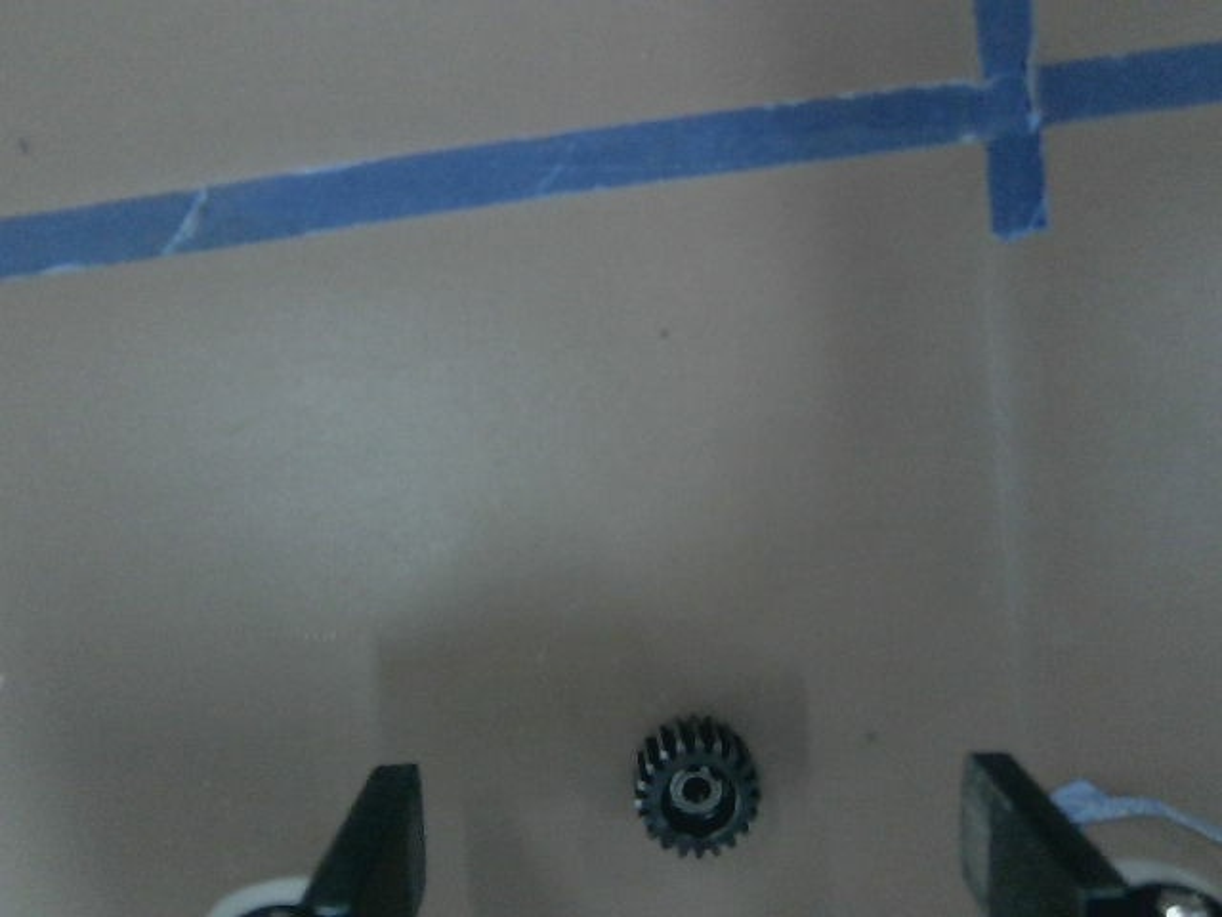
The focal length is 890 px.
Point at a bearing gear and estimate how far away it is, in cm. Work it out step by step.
Position in the image: (697, 784)
Endpoints: (697, 717), (697, 856)
Span in pixels = 856 - 717 = 139 px
Real span ≈ 2.4 cm
Depth = focal length × real span / span in pixels = 890 × 2.4 / 139 = 15.4 cm
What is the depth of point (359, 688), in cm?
15.8
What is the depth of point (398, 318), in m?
0.150
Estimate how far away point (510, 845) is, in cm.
16.3
